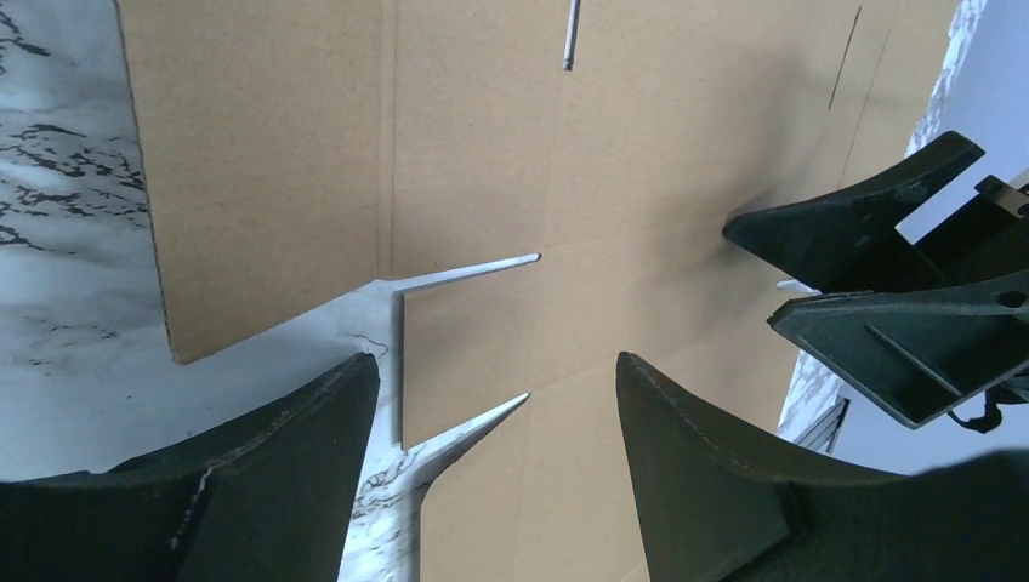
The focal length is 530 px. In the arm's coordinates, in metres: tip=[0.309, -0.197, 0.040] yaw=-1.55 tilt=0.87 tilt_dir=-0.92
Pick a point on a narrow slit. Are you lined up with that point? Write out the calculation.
Narrow slit: pixel (573, 27)
Spot straight below the gripper: (440, 333)
Error right in the picture ≈ 0.055 m
Error up in the picture ≈ 0.089 m
Picture right, in the arm's axes = (cos(yaw), sin(yaw)) = (cos(-1.55), sin(-1.55)) = (0.021, -1.000)
Picture up, in the arm's axes = (-sin(yaw), cos(yaw)) = (1.000, 0.021)
Move = error right × picture right + error up × picture up = 0.055 × (0.021, -1.000) + 0.089 × (1.000, 0.021) = (0.090, -0.053) m
New position = tip + move = (0.309, -0.197) + (0.090, -0.053) = (0.399, -0.250) m
Length of the move = √(0.090² + (-0.053)²) = 0.104 m
Lined up (within 0.02 m)? 0.104 ≥ 0.02, so no
